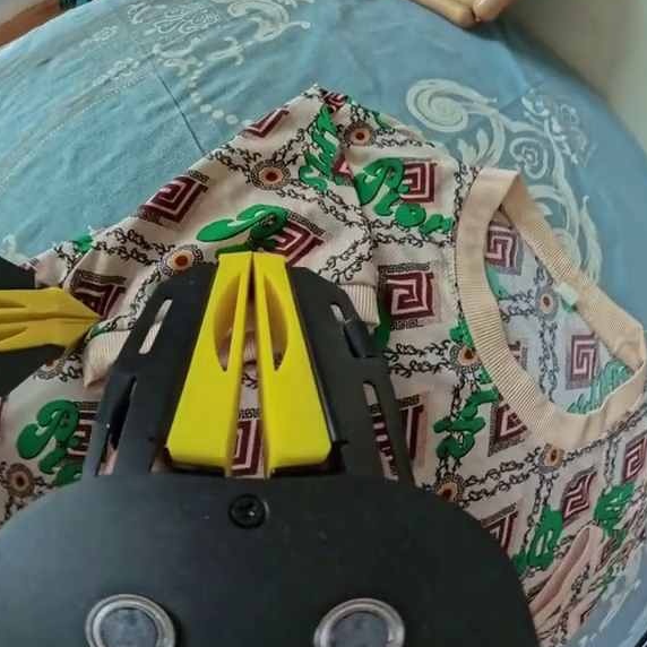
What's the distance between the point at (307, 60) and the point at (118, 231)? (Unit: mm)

273

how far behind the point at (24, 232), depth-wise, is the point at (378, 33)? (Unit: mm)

106

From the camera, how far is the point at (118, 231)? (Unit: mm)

175

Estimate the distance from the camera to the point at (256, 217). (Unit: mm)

207

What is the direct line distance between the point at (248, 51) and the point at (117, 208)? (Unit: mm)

238

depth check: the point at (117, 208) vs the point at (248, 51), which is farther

point at (248, 51)

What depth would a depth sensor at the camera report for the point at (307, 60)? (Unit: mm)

266

